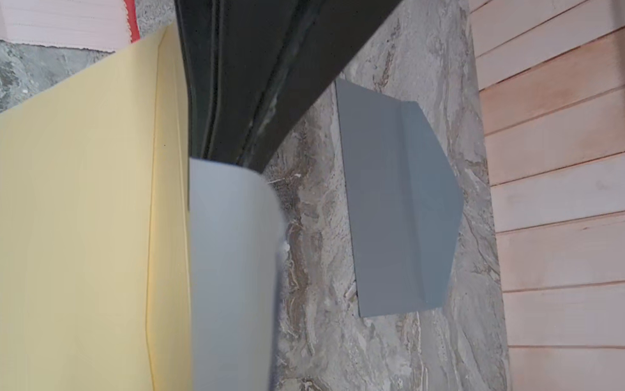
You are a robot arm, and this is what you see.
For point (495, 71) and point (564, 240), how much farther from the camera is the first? 10.6 cm
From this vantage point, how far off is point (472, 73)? 66.9 cm
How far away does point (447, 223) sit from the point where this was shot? 53.8 cm
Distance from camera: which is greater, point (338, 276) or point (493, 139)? Point (493, 139)
